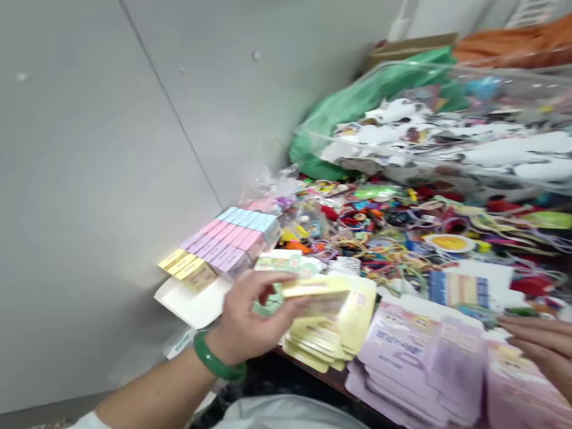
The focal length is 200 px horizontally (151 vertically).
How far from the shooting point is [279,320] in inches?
7.50

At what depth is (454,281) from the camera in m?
0.40

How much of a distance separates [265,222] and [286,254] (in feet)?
0.32

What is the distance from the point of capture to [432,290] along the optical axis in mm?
393

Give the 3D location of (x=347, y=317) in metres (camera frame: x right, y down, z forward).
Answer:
(0.085, 0.203, 0.325)

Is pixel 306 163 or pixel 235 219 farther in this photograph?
pixel 306 163

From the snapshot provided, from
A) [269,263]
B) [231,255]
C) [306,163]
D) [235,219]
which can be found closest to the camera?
[231,255]

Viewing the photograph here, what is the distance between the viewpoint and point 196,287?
36.4 centimetres

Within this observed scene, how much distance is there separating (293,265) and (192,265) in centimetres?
19.8

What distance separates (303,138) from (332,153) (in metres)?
0.14

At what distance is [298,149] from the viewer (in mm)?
680

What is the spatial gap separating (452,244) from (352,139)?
1.210 ft

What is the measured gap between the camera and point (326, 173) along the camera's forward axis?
66.1 centimetres

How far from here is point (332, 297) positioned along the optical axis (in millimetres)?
222

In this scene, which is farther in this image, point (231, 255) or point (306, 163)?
point (306, 163)

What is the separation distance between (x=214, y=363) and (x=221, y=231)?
305 mm

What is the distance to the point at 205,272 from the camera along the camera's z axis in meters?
0.38

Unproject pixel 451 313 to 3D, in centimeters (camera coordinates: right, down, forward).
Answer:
(21.6, 18.5, 34.9)

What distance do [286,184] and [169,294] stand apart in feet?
1.56

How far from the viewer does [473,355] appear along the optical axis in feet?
1.01

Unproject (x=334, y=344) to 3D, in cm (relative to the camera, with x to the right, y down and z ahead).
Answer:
(6.5, 24.5, 30.3)

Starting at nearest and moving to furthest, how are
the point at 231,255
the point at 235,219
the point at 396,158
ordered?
the point at 231,255 < the point at 235,219 < the point at 396,158
